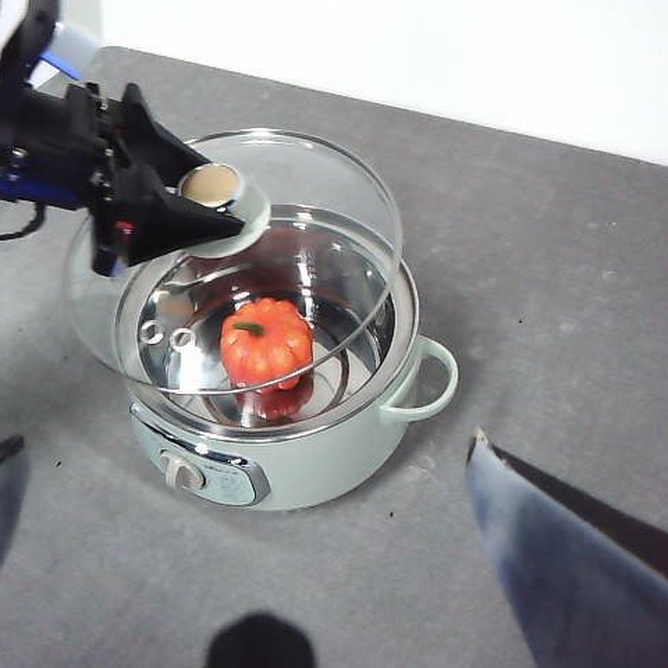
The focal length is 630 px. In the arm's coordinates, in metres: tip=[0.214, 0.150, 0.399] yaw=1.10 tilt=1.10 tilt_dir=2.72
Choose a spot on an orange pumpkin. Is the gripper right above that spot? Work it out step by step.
Orange pumpkin: at (265, 337)
Going straight down, the gripper lands: below the picture
Error right in the picture ≈ -0.009 m
Error up in the picture ≈ 0.263 m
Picture right, in the arm's axes = (cos(yaw), sin(yaw)) = (cos(1.10), sin(1.10)) = (0.454, 0.891)
Picture up, in the arm's axes = (-sin(yaw), cos(yaw)) = (-0.891, 0.454)
Move = error right · picture right + error up · picture up = -0.009 · (0.454, 0.891) + 0.263 · (-0.891, 0.454) = (-0.238, 0.111) m
Target = tip + move = (0.214, 0.150) + (-0.238, 0.111) = (-0.024, 0.261) m
Distance to move = √((-0.238)² + 0.111²) = 0.263 m
Lined up (within 0.02 m)? 0.263 ≥ 0.02, so no
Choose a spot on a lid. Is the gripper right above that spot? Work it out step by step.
Lid: at (324, 256)
Going straight down, the gripper lands: below the picture
Error right in the picture ≈ 0.043 m
Error up in the picture ≈ 0.338 m
Picture right, in the arm's axes = (cos(yaw), sin(yaw)) = (cos(1.10), sin(1.10)) = (0.454, 0.891)
Picture up, in the arm's axes = (-sin(yaw), cos(yaw)) = (-0.891, 0.454)
Move = error right · picture right + error up · picture up = 0.043 · (0.454, 0.891) + 0.338 · (-0.891, 0.454) = (-0.282, 0.192) m
Target = tip + move = (0.214, 0.150) + (-0.282, 0.192) = (-0.068, 0.342) m
Distance to move = √((-0.282)² + 0.192²) = 0.341 m
Lined up (within 0.02 m)? 0.341 ≥ 0.02, so no
